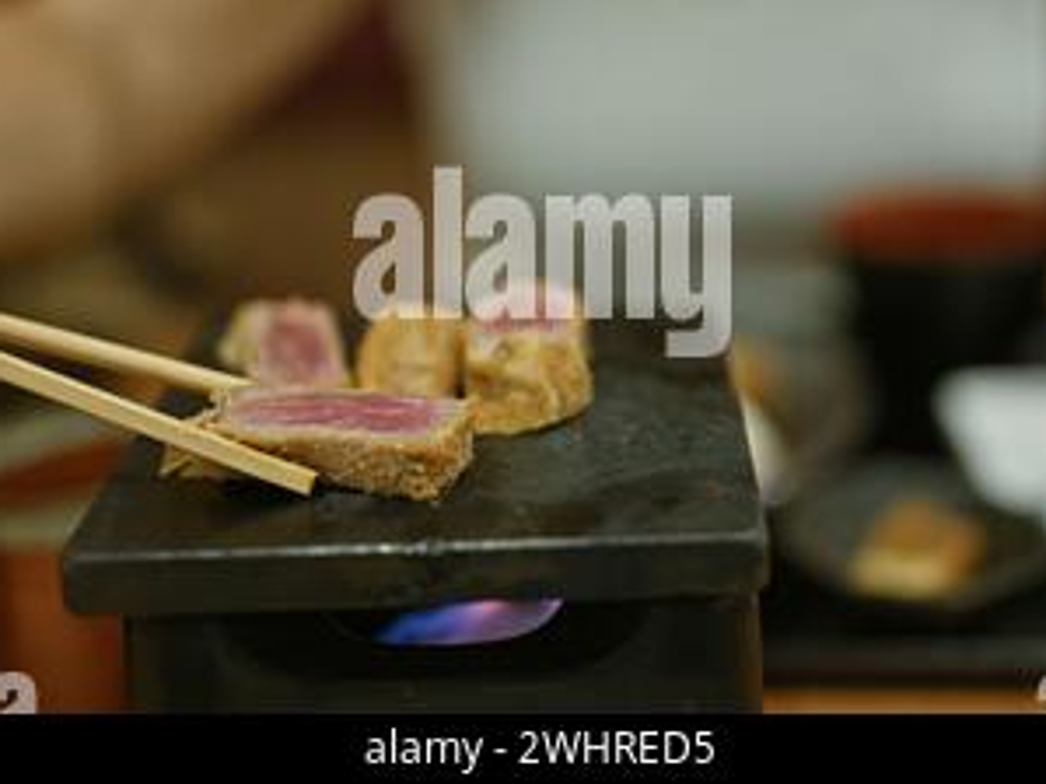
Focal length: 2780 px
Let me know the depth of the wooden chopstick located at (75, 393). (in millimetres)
583
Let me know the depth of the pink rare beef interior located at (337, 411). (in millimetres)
607
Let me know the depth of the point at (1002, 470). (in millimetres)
1090
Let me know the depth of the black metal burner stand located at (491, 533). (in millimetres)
577
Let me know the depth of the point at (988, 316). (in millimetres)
1172
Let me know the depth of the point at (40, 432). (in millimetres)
861
